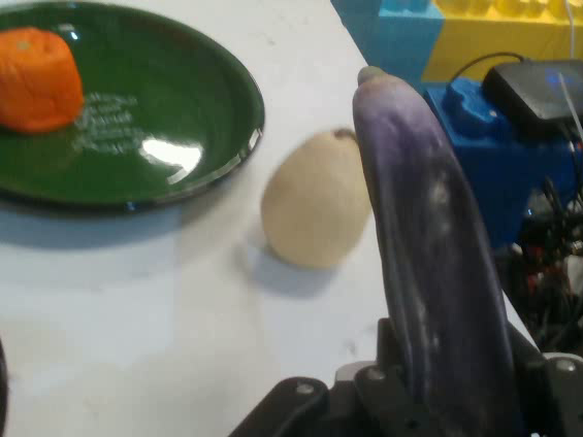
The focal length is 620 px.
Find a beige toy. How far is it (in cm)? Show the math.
Pixel: (315, 205)
Endpoints: (300, 143), (327, 269)
Apparent span = sqrt((327 - 300)^2 + (269 - 143)^2) = 129 px
Physical span: about 8.0 cm
Depth = focal length * physical span / apparent span = 620 * 8.0 / 129 = 38.4 cm
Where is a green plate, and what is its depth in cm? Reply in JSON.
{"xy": [156, 114], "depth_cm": 46.0}
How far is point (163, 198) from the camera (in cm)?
36.9
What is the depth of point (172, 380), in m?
0.33
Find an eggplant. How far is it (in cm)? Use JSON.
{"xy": [440, 268], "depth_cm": 16.0}
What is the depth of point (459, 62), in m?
1.37
